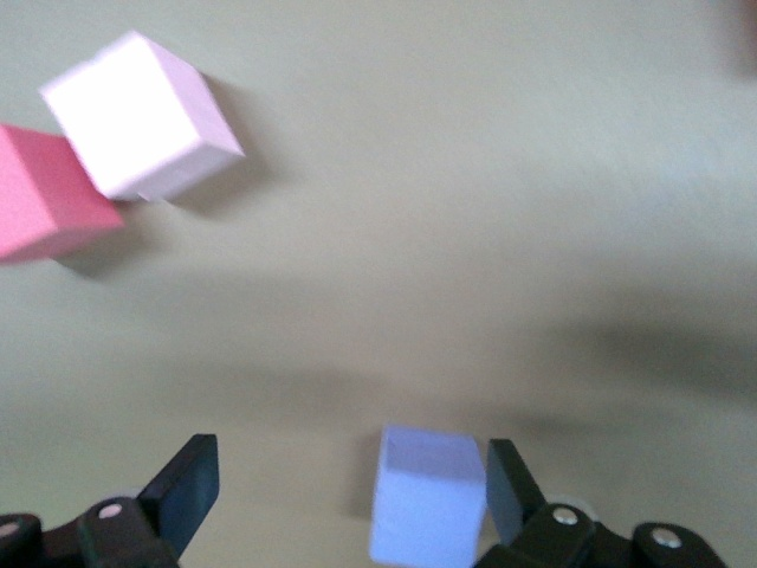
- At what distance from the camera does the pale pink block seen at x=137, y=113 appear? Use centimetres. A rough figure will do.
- 23 cm.
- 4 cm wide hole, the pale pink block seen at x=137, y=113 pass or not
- No.
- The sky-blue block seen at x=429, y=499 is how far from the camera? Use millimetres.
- 249 mm.
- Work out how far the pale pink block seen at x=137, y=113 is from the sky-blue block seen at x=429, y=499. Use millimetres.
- 252 mm.
